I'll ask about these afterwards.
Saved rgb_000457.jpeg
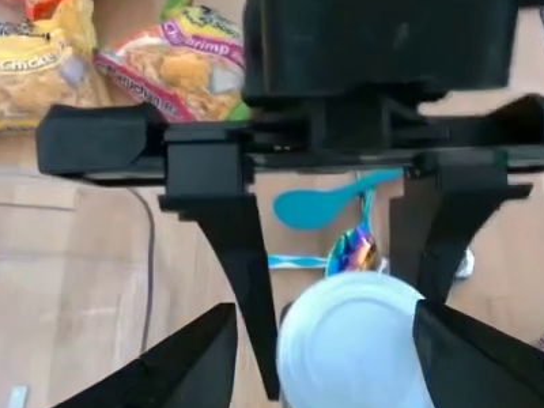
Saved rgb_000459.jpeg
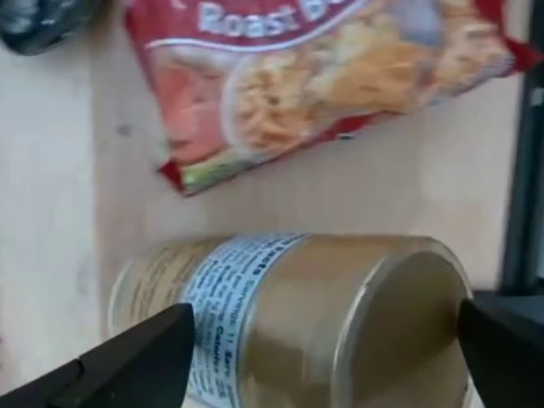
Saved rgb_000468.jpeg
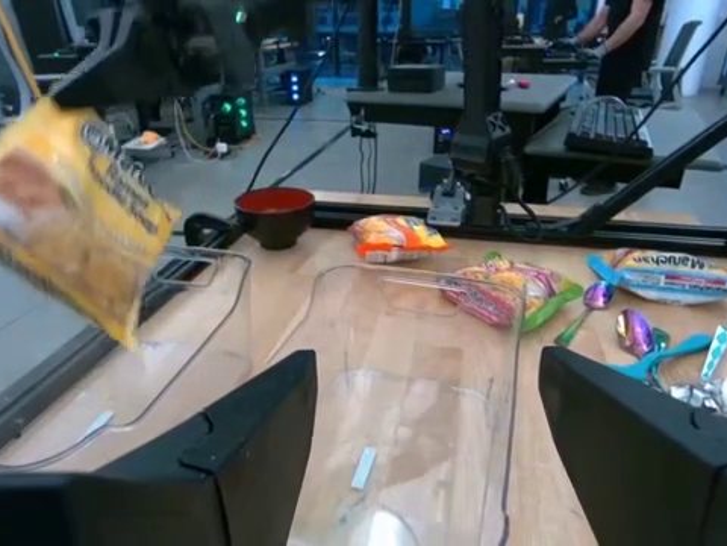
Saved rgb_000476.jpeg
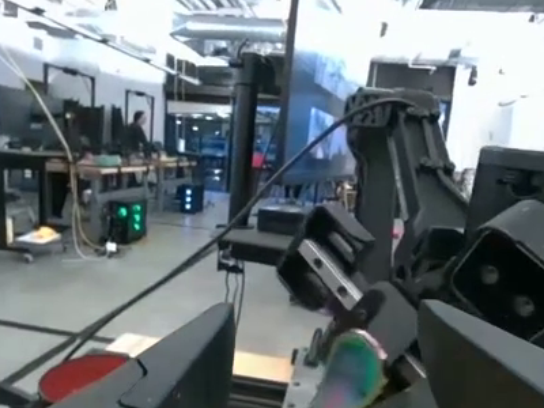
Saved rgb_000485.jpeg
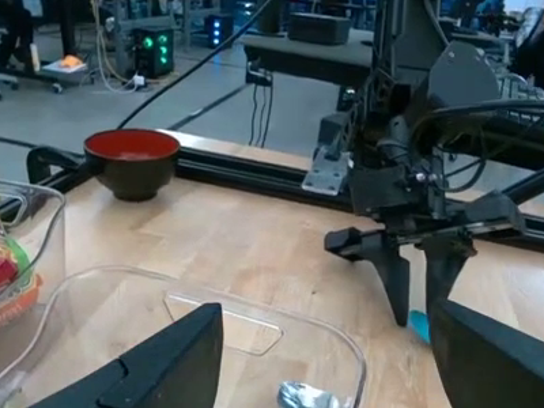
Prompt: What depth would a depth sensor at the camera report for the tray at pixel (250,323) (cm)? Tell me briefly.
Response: About 39 centimeters from the camera.

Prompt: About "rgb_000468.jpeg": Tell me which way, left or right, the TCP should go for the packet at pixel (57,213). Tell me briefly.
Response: left

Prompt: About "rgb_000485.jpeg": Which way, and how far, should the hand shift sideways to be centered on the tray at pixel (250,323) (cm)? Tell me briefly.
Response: Looks like 4 centimeters left.

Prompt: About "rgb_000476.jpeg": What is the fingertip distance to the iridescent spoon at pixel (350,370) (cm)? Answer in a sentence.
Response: Distance is 7 centimeters.

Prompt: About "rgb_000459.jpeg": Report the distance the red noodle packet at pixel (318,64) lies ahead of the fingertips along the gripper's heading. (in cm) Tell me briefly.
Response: 6 centimeters ahead.

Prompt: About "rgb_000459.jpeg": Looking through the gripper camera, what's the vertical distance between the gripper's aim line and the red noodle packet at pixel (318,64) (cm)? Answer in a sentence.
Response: Move 6 centimeters up.

